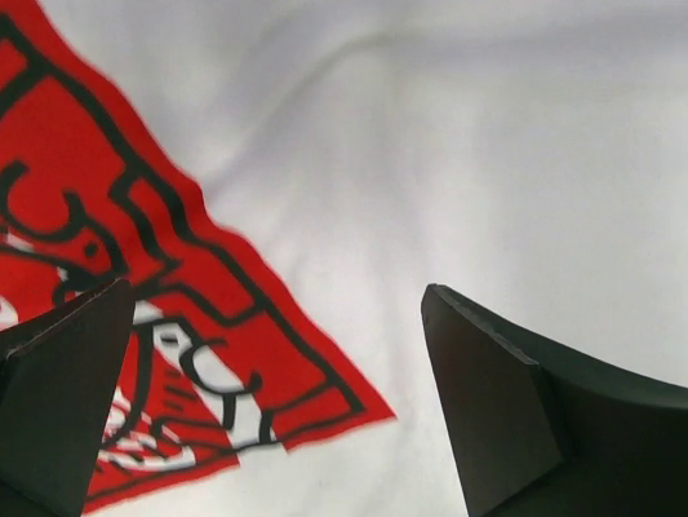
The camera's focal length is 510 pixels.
After flipping this image so top swaps with bottom, is the white cloth at pixel x=452, y=101 on the left or right? Return JSON.
Answer:
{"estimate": "right"}
If the photo were rotated a quarter turn counterclockwise, would the white cloth at pixel x=452, y=101 end up nearer the bottom or top? Return JSON.
Answer:
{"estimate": "top"}
